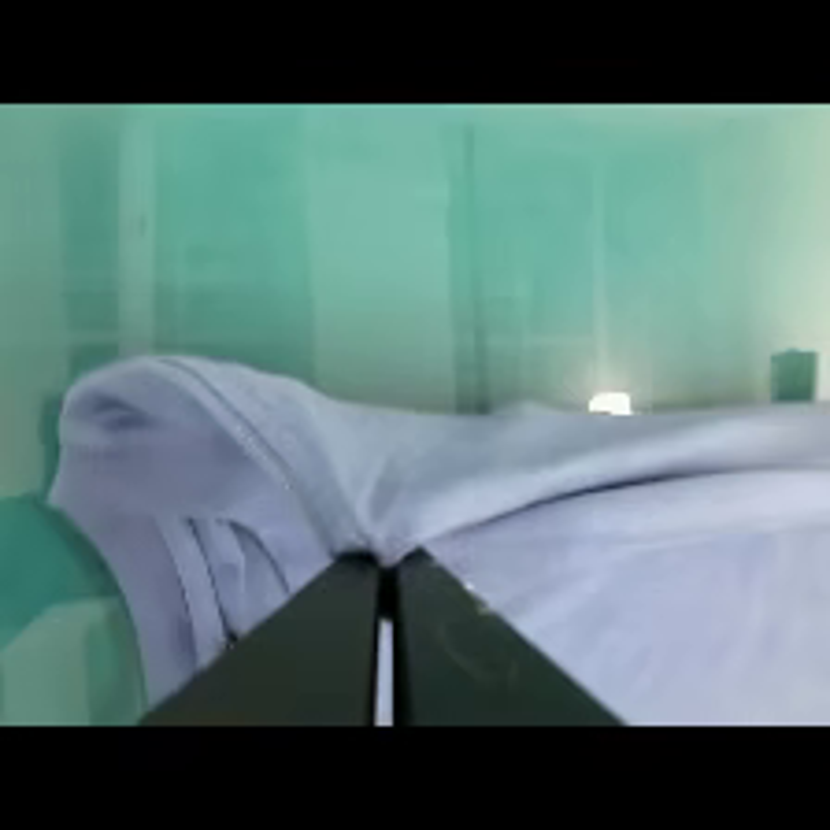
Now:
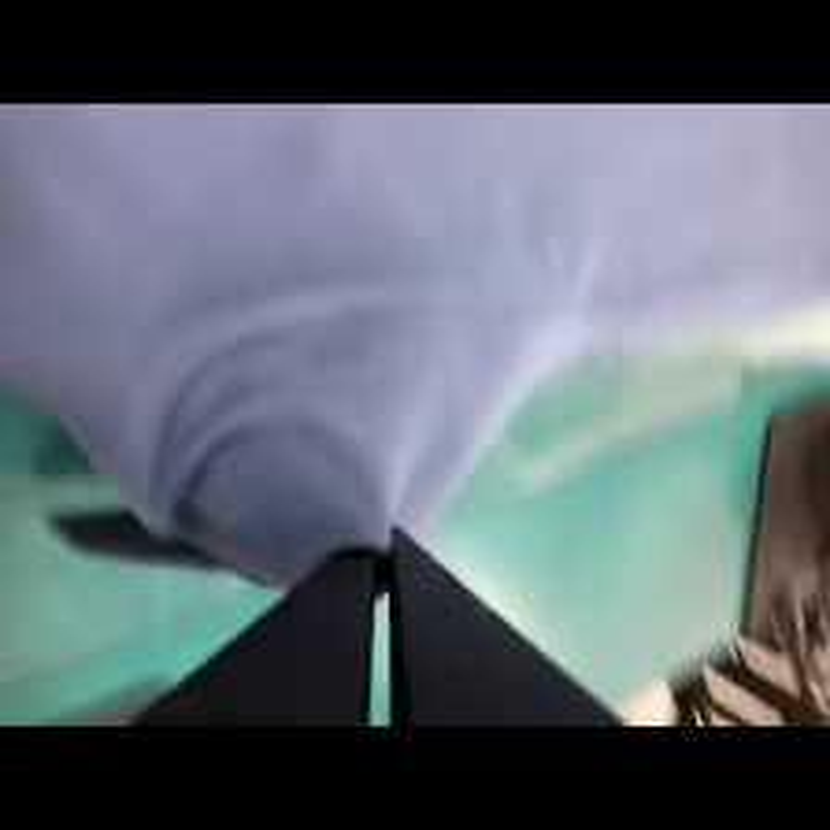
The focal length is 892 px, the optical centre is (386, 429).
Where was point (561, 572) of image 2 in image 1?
out of view
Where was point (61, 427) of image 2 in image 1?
out of view
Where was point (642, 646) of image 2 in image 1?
out of view
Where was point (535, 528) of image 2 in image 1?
out of view
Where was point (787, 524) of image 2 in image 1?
out of view
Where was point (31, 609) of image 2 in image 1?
out of view
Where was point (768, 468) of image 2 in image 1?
out of view
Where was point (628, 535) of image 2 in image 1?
out of view
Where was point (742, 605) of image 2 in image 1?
out of view
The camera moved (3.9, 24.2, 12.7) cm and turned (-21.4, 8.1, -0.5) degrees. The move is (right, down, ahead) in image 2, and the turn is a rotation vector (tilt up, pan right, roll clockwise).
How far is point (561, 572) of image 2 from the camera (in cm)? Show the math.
Match in image 1: out of view, so can't triangulate
Depth by eye ~ 48.7 cm
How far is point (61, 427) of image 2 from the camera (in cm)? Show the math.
Match in image 1: out of view, so can't triangulate
Depth by eye ~ 31.2 cm
